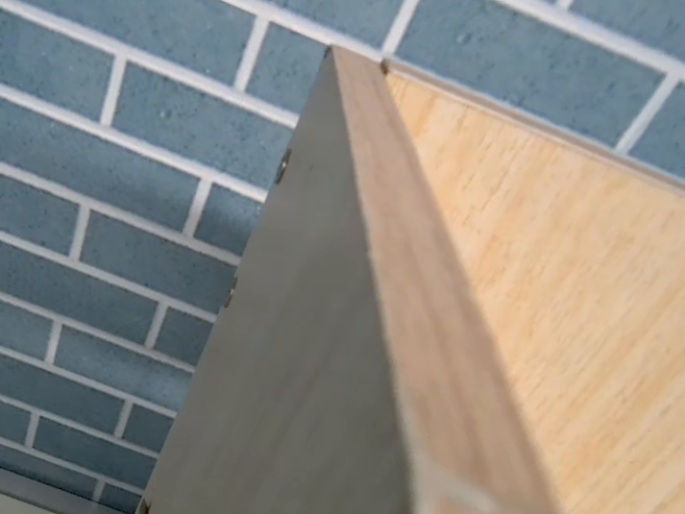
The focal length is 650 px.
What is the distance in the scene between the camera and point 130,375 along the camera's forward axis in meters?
0.42

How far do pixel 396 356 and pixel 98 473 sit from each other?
47.7 centimetres

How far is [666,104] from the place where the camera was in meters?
0.37

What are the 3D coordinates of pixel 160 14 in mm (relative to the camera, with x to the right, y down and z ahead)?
(-93, -113, 328)

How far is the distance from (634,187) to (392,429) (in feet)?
0.38

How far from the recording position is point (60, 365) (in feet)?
1.37

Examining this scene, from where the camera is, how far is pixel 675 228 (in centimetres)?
15.6

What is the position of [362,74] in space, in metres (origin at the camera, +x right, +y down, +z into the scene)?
(0.002, -0.030, 0.127)

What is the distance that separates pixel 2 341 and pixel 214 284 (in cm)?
16.0

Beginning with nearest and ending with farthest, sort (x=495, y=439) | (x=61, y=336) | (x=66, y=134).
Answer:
(x=495, y=439)
(x=66, y=134)
(x=61, y=336)

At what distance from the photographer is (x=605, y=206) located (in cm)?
15.3

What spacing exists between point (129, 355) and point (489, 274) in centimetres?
31.8

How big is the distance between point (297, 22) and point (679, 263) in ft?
0.74

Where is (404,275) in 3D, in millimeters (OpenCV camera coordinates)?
(6, 2, 69)

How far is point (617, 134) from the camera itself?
14.67 inches

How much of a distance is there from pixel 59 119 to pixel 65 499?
10.73 inches

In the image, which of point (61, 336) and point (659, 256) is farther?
point (61, 336)

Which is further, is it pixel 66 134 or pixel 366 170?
pixel 66 134

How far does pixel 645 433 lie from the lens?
18.2 cm

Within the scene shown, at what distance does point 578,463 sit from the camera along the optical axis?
0.610ft

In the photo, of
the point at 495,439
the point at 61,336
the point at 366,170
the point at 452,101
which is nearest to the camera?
the point at 495,439

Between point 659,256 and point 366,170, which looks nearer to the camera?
point 366,170

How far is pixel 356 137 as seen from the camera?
0.09 m
